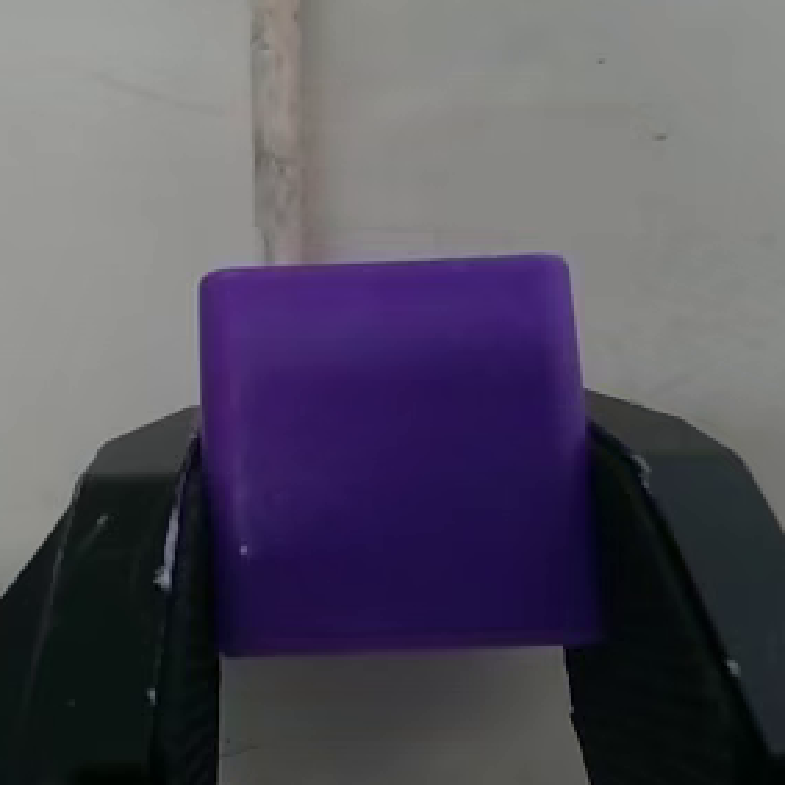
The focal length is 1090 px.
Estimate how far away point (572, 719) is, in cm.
8.8
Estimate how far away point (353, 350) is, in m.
0.08
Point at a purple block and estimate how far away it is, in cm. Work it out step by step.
Position in the image: (392, 447)
Opposite edges: (389, 264), (405, 649)
Apparent size = √((405 - 389)² + (649 - 264)²) = 385 px
Actual size ≈ 2.8 cm
Distance from the camera = focal length · actual size / apparent size = 1090 · 2.8 / 385 = 7.9 cm
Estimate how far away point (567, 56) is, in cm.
11.3
